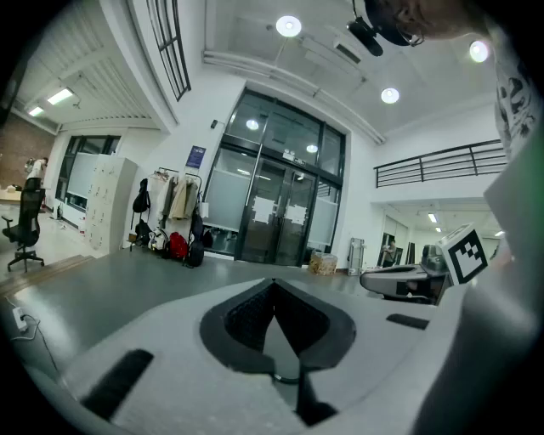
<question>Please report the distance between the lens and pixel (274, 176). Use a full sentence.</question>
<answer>From the viewpoint of this photo, pixel (274, 176) is 3.13 m away.</answer>
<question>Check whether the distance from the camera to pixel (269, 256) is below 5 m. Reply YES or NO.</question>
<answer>YES</answer>
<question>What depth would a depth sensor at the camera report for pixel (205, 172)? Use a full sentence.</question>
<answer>From the viewpoint of this photo, pixel (205, 172) is 2.32 m away.</answer>
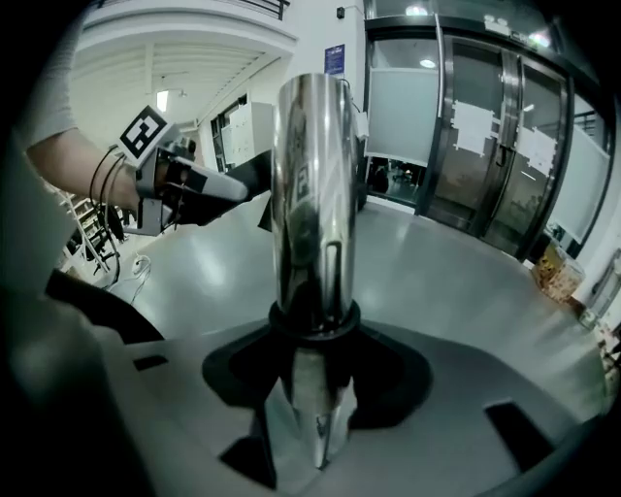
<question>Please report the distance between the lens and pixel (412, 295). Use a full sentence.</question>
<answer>From the viewpoint of this photo, pixel (412, 295) is 0.77 m away.</answer>
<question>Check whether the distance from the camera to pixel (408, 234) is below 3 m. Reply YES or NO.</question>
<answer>YES</answer>
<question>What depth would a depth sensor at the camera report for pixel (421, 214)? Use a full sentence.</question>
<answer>From the viewpoint of this photo, pixel (421, 214) is 1.73 m away.</answer>
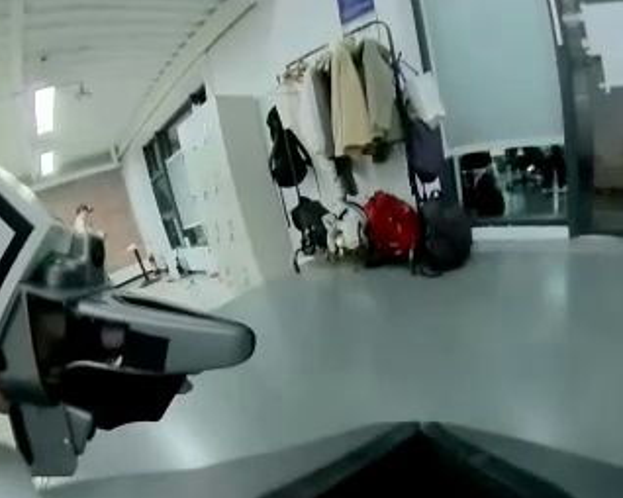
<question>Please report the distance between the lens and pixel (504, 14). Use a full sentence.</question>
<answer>From the viewpoint of this photo, pixel (504, 14) is 1.44 m away.</answer>
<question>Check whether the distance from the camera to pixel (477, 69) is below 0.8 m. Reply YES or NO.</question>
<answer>NO</answer>
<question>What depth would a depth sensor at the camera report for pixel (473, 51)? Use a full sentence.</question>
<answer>From the viewpoint of this photo, pixel (473, 51) is 1.69 m away.</answer>
